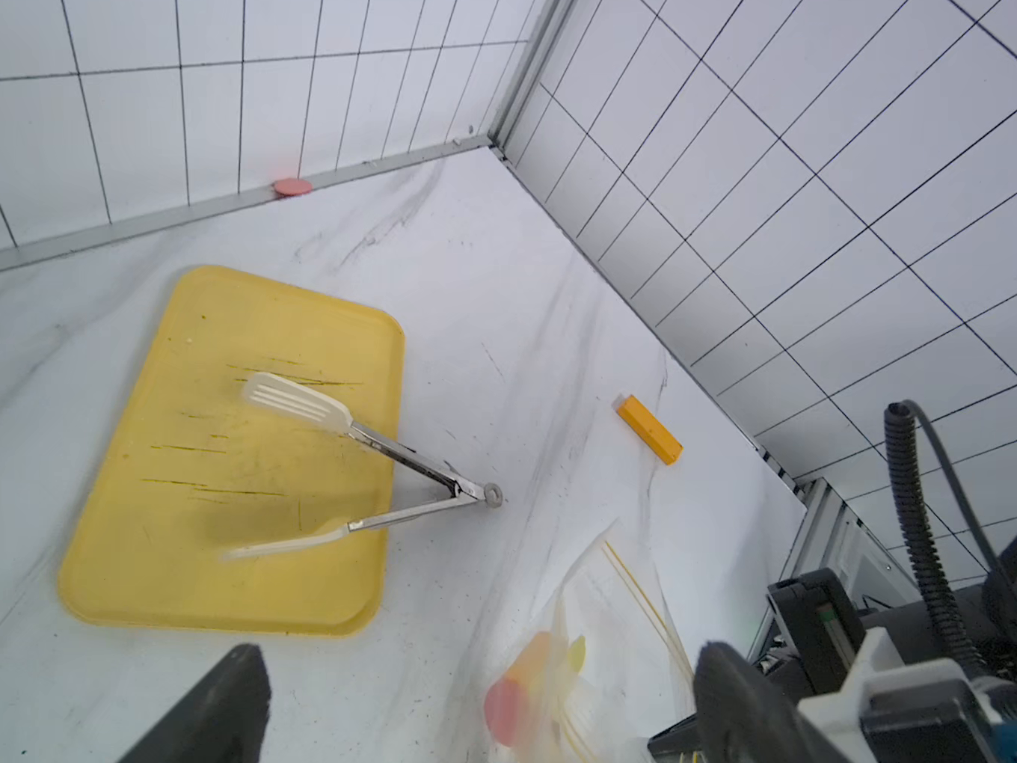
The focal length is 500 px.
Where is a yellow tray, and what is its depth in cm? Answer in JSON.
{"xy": [218, 476], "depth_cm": 40.8}
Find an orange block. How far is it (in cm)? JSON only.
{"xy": [633, 411], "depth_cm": 61.7}
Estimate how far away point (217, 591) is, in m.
0.370
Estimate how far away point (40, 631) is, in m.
0.323
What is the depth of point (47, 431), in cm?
37.5
